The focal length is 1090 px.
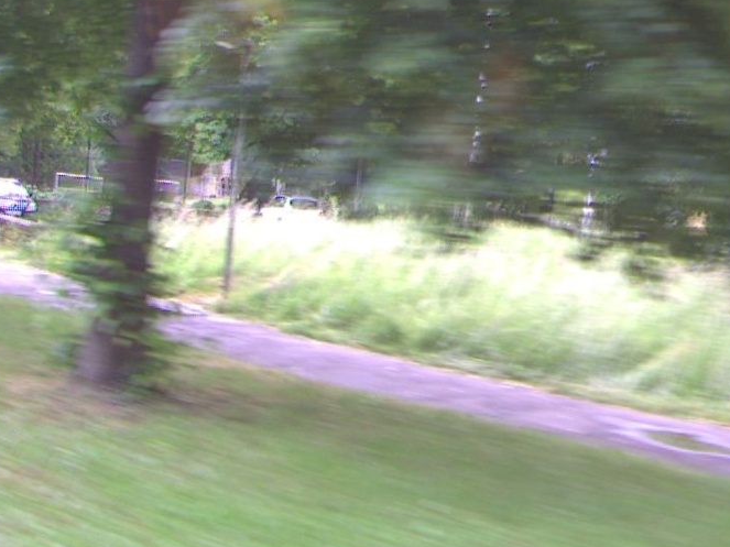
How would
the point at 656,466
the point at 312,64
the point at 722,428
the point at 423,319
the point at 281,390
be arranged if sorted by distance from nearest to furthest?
the point at 312,64, the point at 656,466, the point at 281,390, the point at 722,428, the point at 423,319

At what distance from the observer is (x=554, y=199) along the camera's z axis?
6114 millimetres

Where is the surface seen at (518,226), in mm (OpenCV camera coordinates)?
(852, -256, 6002)

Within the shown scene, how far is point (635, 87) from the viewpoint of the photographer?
539 cm

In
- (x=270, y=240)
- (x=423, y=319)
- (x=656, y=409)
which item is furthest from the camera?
(x=270, y=240)

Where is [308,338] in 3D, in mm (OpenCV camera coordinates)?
(-732, 882, 15632)

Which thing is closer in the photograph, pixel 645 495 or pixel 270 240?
pixel 645 495

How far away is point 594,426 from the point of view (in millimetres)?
10122

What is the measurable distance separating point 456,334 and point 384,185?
9.10 metres

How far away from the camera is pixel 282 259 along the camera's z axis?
21011 millimetres

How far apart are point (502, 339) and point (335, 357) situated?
208 centimetres

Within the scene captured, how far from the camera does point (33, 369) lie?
9.07 meters

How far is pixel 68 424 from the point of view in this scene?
24.2 feet

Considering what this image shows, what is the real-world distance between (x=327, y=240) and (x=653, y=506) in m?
15.9

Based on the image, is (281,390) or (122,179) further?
(281,390)

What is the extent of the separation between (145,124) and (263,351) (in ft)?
19.7

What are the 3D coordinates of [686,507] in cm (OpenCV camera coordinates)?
(180, 127, 587)

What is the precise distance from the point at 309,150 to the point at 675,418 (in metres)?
6.11

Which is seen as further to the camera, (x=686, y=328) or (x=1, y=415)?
(x=686, y=328)

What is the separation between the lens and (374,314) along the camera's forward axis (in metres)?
15.5

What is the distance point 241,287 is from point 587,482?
1177cm

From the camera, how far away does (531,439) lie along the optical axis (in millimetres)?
8169

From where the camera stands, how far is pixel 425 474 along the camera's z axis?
6.39 meters
